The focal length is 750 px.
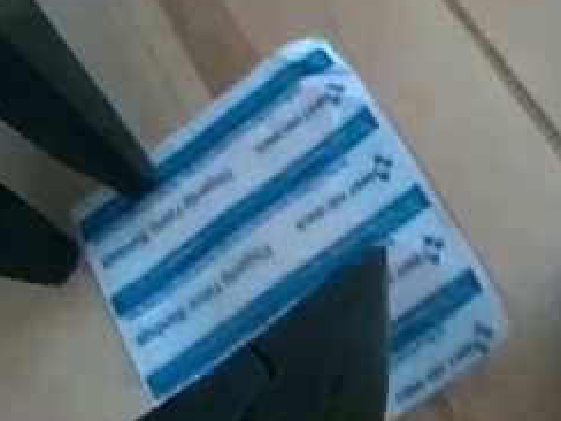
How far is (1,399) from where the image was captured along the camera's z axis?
5.77 inches

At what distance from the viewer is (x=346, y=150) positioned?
12.2 centimetres

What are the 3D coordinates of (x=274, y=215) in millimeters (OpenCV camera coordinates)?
(0, 1, 127)

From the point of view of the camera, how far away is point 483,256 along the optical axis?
0.110 metres

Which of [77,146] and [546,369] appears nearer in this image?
[546,369]

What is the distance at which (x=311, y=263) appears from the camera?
123 millimetres

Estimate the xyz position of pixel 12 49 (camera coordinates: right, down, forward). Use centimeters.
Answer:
(-3.8, -2.4, 11.8)

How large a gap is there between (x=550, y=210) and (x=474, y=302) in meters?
0.018

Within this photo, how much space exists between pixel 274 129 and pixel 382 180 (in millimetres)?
22

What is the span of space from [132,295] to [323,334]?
6.6cm

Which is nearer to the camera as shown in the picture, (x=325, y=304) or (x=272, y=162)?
(x=325, y=304)

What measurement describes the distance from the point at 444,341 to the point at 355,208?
25 millimetres

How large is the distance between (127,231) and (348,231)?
4.2 centimetres

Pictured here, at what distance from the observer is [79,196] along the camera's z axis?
5.75 inches

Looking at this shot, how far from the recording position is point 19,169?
0.153 metres

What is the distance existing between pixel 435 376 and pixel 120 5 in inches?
3.56

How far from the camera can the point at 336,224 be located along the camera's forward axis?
0.121 metres

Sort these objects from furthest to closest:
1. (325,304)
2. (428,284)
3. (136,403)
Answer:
(136,403) > (428,284) > (325,304)

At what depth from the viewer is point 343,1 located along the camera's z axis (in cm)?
12.7

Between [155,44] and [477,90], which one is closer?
[477,90]

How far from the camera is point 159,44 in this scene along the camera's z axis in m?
0.143

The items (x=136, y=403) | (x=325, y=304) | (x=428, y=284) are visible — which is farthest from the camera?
(x=136, y=403)

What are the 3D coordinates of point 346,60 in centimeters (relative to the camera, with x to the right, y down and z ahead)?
(1.1, -2.5, 12.5)
